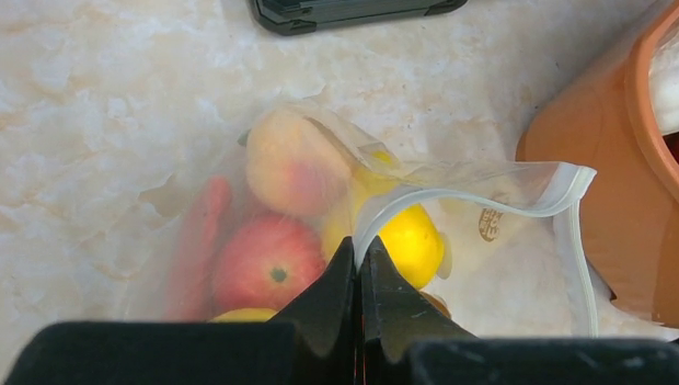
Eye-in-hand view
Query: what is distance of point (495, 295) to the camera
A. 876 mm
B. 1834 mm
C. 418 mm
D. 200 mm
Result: C. 418 mm
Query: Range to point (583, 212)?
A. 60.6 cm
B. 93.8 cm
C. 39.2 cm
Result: C. 39.2 cm
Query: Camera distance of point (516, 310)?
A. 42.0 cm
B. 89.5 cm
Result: A. 42.0 cm
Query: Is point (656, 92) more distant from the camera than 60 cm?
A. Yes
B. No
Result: B. No
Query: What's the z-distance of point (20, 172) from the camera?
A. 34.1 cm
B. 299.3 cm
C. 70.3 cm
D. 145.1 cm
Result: A. 34.1 cm
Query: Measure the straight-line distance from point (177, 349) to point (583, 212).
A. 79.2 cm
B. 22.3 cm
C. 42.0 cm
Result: C. 42.0 cm
